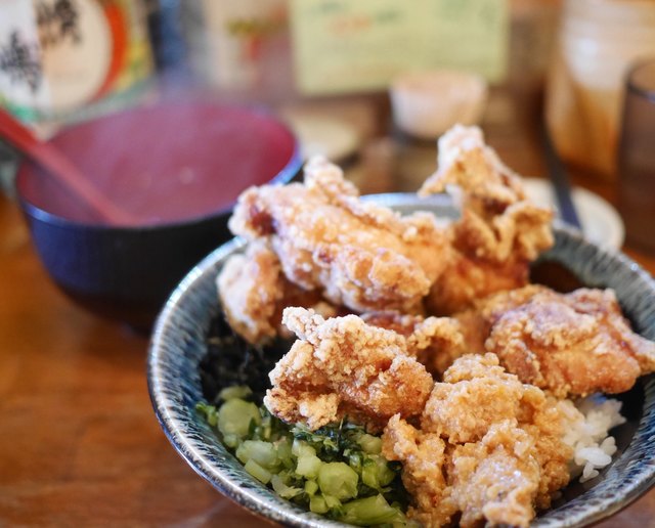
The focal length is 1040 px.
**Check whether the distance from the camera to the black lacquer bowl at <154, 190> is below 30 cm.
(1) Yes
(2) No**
(2)

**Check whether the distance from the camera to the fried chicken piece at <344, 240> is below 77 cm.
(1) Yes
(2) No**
(1)

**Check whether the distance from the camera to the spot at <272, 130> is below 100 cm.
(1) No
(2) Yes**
(2)

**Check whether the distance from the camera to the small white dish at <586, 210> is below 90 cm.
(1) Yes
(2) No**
(1)

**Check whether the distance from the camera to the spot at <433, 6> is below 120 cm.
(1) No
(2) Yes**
(2)

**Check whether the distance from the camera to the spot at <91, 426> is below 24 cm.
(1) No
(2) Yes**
(1)

